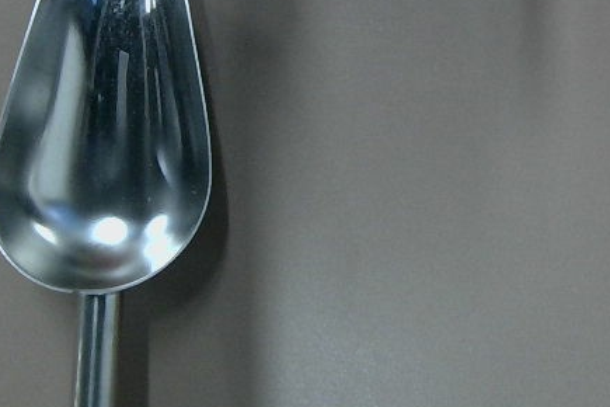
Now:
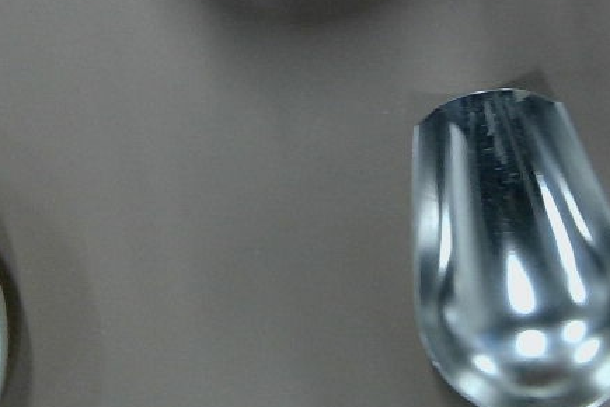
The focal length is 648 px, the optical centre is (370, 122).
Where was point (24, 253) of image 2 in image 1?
out of view
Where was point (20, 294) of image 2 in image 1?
out of view
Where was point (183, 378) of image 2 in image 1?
out of view
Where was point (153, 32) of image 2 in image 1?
out of view
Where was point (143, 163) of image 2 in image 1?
out of view
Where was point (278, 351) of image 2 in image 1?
out of view
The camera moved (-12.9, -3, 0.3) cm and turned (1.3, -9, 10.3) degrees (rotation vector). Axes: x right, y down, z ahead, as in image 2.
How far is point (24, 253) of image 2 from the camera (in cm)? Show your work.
In image 1: out of view, so can't triangulate
Depth ≈ 36.0 cm
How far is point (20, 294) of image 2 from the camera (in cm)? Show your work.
In image 1: out of view, so can't triangulate
Depth ≈ 36.0 cm
